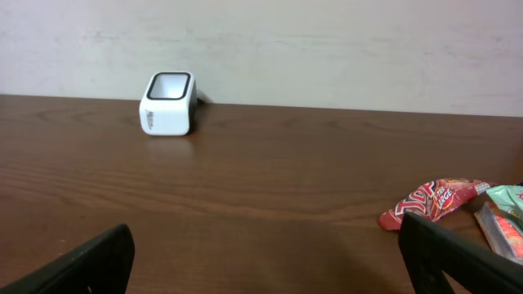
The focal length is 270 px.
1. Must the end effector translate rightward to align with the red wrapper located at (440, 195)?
yes
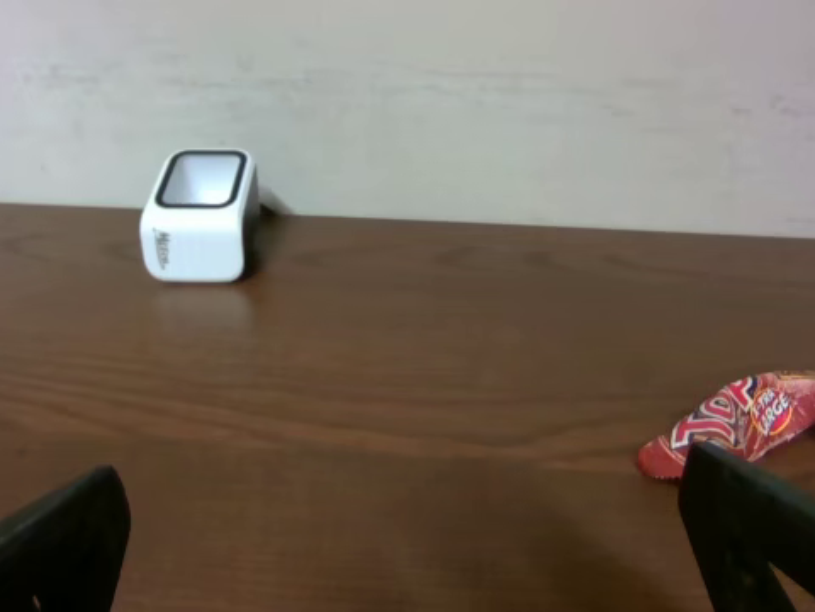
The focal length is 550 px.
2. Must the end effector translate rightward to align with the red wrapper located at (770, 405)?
yes
